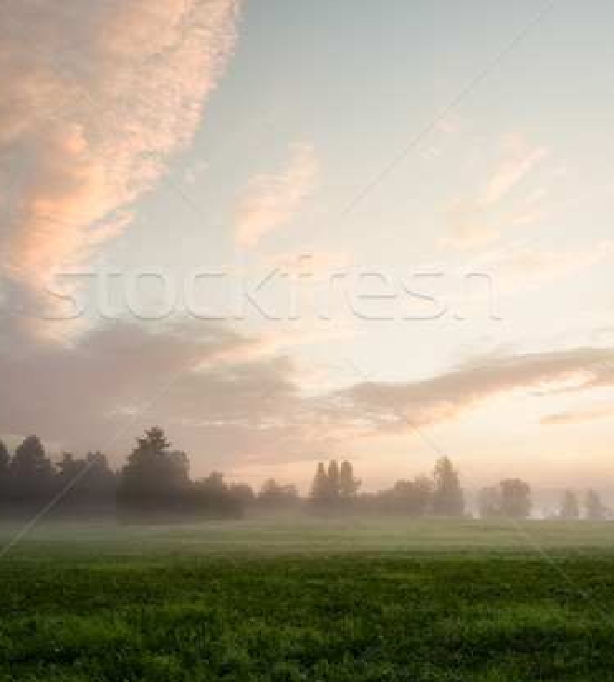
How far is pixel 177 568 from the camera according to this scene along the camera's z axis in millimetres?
26788

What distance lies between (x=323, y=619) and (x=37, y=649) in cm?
601

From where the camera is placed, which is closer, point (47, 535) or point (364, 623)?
point (364, 623)

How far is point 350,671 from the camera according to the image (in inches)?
433

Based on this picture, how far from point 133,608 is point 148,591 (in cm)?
319

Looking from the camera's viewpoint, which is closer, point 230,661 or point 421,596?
point 230,661

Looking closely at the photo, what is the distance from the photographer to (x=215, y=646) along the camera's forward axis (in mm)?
12485

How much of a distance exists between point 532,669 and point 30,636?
9883 mm

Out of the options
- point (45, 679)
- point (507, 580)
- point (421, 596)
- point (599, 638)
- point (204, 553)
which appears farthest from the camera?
point (204, 553)

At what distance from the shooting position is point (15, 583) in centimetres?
2150

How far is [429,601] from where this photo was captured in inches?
666

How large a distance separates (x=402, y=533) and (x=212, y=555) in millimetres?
37433

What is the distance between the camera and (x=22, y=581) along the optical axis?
71.9 ft

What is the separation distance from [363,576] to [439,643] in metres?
9.97

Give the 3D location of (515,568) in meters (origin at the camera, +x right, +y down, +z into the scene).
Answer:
(7.88, 8.65, 25.38)

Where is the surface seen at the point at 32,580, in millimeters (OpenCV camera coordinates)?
(-9703, 8397, 22396)

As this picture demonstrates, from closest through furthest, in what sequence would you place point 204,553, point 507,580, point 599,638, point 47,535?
1. point 599,638
2. point 507,580
3. point 204,553
4. point 47,535

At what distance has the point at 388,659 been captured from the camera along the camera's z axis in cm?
1174

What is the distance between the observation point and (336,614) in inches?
605

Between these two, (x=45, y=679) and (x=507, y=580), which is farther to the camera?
(x=507, y=580)

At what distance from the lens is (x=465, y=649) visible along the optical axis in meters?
12.4

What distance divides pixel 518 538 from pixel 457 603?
1732 inches

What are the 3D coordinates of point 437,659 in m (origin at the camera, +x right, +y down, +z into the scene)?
(2.26, 5.59, 11.76)
